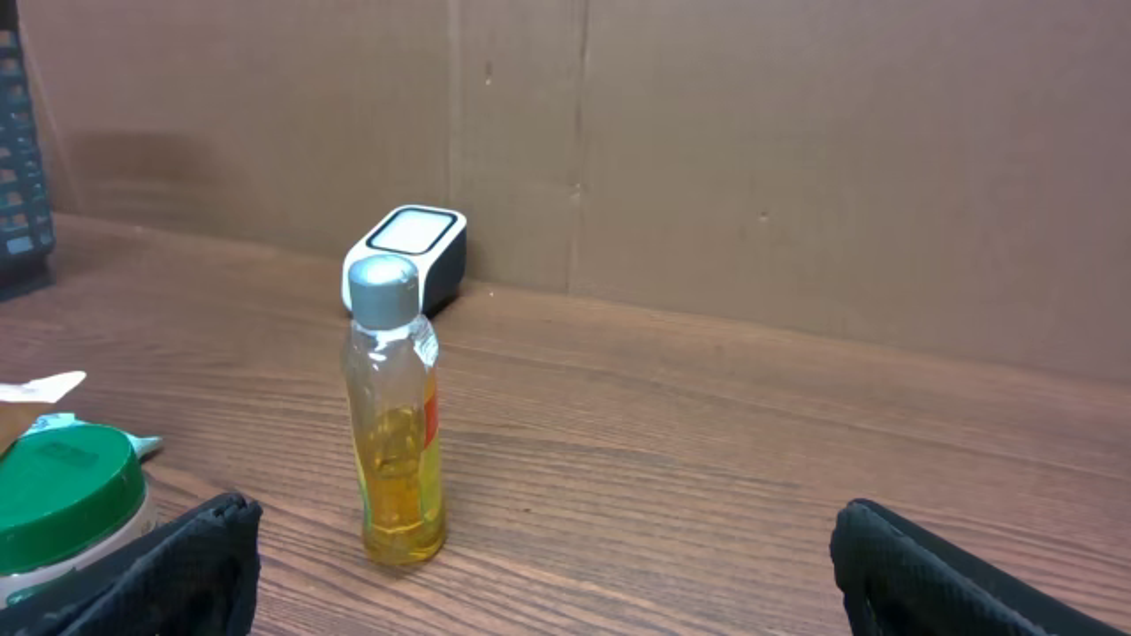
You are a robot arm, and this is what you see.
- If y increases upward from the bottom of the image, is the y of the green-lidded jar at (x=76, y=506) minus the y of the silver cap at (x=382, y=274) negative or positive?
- Negative.
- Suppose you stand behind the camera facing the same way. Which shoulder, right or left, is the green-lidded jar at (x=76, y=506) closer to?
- Left.
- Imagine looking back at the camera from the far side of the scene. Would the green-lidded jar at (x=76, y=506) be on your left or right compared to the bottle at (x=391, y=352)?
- Right.
